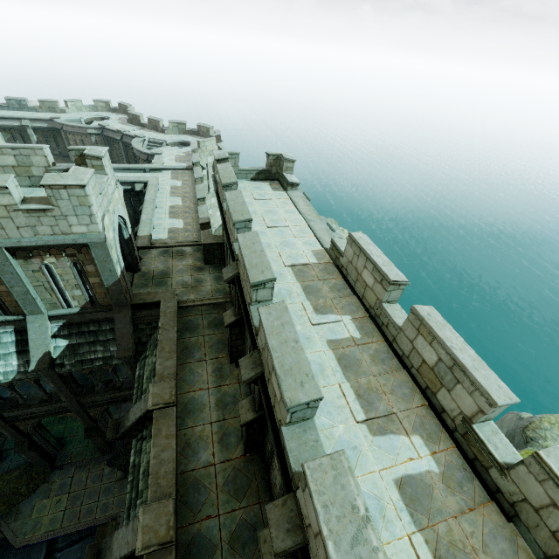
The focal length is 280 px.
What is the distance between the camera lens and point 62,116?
3769 centimetres

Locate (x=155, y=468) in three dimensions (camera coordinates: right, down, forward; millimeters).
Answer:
(-3565, 5455, 8062)

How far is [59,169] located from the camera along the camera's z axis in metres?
11.5

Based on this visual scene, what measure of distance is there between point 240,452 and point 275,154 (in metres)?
13.3

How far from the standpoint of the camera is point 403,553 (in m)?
4.19

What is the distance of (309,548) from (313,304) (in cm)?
516

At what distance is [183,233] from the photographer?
1922cm

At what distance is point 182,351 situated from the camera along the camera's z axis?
11891 millimetres

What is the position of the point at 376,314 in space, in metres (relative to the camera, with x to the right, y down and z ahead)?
(2.68, 0.98, 7.77)

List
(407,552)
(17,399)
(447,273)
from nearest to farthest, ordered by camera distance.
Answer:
(407,552) < (17,399) < (447,273)

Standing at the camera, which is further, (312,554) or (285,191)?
(285,191)

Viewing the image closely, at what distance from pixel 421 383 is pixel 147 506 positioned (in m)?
7.59

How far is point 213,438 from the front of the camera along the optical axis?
9.42 metres

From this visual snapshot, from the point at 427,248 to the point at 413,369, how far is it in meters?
69.1

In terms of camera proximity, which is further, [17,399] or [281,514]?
[17,399]

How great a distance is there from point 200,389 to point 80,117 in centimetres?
4489

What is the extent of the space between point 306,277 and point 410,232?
71.1 metres

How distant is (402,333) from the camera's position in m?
6.78

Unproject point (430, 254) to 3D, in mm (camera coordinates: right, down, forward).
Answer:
(33237, -5491, 61656)

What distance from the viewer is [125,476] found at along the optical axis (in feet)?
55.3

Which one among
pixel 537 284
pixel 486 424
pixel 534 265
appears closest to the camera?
pixel 486 424

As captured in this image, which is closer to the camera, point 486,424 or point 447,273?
point 486,424

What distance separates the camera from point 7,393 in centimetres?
1462
